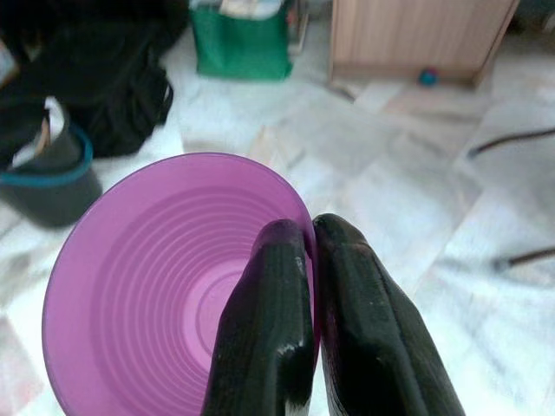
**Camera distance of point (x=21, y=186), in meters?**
0.883

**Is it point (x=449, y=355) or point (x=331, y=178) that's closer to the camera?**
point (x=449, y=355)

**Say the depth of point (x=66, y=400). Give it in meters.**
0.084

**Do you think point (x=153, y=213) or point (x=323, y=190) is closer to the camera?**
point (x=153, y=213)

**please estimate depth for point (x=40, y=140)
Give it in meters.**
0.896

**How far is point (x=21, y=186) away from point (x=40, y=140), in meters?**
0.124

